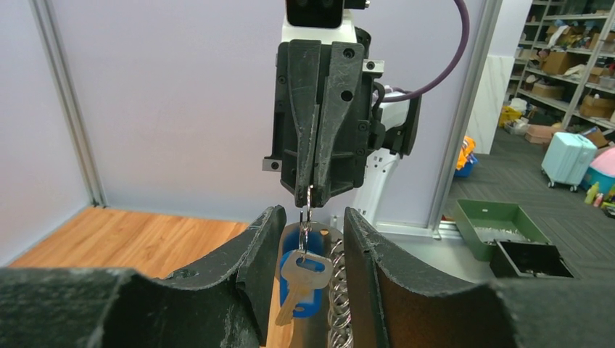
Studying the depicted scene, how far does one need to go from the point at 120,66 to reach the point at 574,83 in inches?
218.97

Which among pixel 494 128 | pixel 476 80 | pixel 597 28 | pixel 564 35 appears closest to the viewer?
pixel 476 80

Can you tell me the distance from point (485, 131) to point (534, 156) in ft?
2.62

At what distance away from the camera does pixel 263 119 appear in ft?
2.70

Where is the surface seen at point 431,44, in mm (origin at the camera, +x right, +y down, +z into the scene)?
(270, -304, 714)

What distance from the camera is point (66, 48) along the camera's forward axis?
779mm

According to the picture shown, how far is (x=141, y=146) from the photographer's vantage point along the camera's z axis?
2.908 ft

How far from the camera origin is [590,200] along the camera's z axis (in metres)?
2.90

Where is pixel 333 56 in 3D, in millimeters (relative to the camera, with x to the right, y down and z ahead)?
(14, -80, 208)

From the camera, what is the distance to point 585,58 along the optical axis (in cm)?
426.9

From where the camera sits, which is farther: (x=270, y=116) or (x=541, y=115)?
(x=541, y=115)

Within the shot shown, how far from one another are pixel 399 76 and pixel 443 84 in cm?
10.7

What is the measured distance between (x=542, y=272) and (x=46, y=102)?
128.7cm

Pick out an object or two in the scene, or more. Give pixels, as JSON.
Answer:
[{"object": "grey coil-like charm", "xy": [339, 305]}, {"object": "thin silver keyring", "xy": [307, 210]}]

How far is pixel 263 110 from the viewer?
0.81 meters

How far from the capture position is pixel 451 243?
0.85 metres

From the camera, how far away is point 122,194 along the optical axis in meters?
0.96

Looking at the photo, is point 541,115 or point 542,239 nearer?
point 542,239
